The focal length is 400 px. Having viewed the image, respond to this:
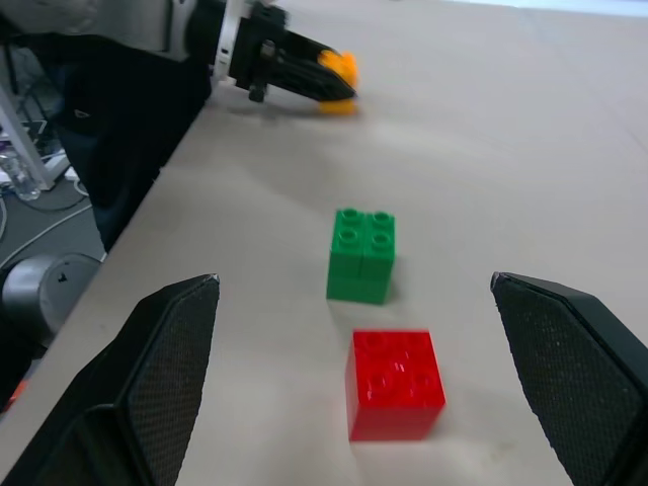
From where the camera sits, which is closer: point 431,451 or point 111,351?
point 111,351

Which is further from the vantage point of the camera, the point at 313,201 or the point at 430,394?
the point at 313,201

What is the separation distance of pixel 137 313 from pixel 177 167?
0.233m

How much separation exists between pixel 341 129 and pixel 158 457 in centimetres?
29.6

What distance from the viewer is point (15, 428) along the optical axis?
6.39 inches

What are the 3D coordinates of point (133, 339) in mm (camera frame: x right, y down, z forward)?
(-31, 16, 66)

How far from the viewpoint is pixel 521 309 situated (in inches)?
3.45

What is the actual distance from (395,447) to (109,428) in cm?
13.4

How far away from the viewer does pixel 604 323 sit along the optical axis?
7.0 cm

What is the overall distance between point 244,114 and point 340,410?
9.88 inches

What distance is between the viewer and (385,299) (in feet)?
0.707

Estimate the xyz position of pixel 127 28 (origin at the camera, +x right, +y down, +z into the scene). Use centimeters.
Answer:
(-13.5, -15.0, 27.9)

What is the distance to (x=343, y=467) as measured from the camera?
6.14 inches

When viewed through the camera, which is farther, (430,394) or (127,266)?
(127,266)

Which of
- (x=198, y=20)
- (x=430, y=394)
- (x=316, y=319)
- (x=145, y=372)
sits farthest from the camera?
(x=198, y=20)

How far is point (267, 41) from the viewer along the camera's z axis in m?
0.299

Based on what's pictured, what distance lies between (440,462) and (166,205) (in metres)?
0.212

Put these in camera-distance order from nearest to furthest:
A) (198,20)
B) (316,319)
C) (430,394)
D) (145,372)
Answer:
(145,372) < (430,394) < (316,319) < (198,20)

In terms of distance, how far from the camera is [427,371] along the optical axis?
14.9cm

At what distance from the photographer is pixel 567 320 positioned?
0.073 metres

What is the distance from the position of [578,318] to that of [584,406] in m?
0.015

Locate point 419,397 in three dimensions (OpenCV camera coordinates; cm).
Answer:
(3.6, 5.5, 14.2)

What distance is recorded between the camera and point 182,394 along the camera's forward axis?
3.01 inches
